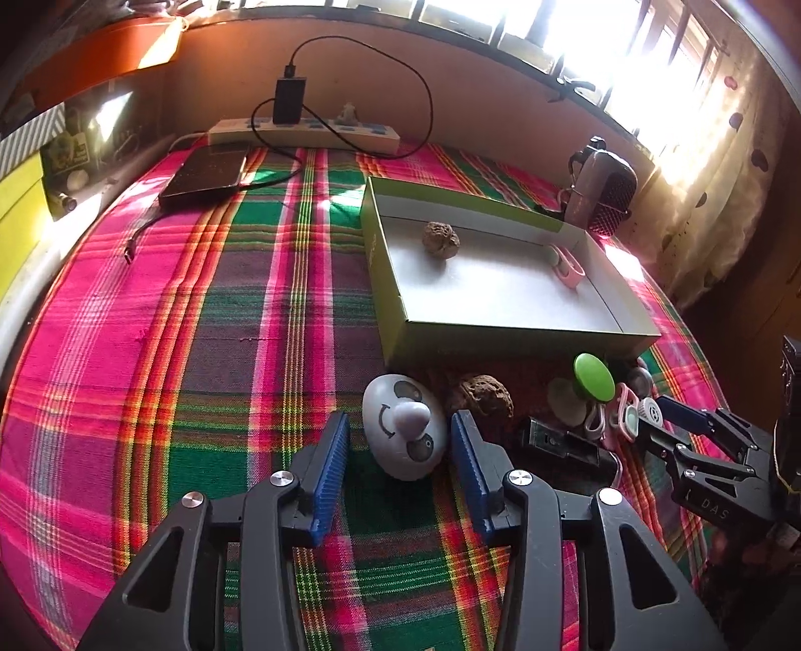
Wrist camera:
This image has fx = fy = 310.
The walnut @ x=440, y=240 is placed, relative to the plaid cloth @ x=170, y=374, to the right in this shot.
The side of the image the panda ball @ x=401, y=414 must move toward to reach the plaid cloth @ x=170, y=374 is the left.
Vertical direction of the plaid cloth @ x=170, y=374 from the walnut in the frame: down
